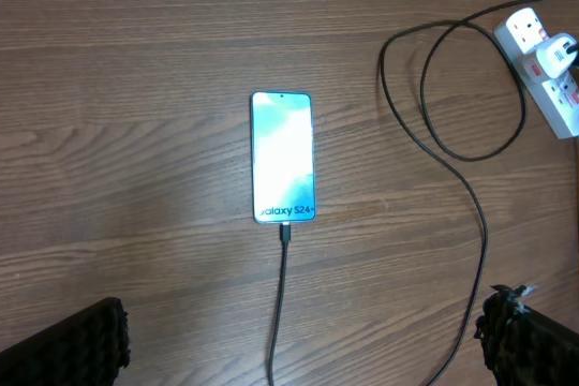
Input: From fingertips to the phone located at 280,108, what's the distance?
Output: around 14.0 inches
